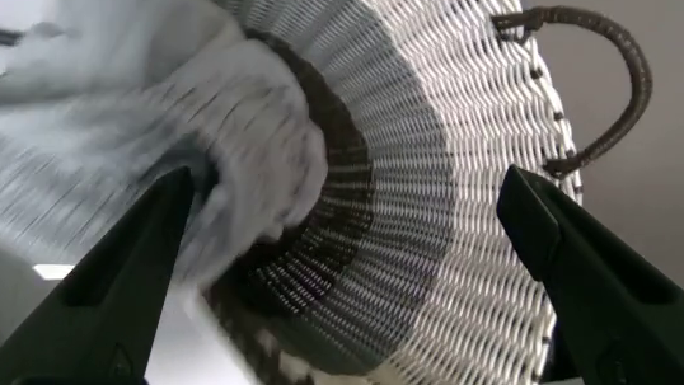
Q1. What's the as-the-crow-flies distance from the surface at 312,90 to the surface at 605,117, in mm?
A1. Approximately 633 millimetres.

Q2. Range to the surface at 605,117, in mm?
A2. Approximately 850 millimetres.

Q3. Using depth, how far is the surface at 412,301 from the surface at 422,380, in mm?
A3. Approximately 90 millimetres.

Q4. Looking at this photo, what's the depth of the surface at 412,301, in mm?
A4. Approximately 491 millimetres.

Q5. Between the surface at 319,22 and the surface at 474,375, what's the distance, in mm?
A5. Approximately 406 millimetres.

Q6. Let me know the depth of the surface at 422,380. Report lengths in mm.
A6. Approximately 428 millimetres.

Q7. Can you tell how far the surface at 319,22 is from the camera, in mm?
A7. Approximately 468 millimetres.

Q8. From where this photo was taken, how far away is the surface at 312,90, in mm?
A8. Approximately 571 millimetres.

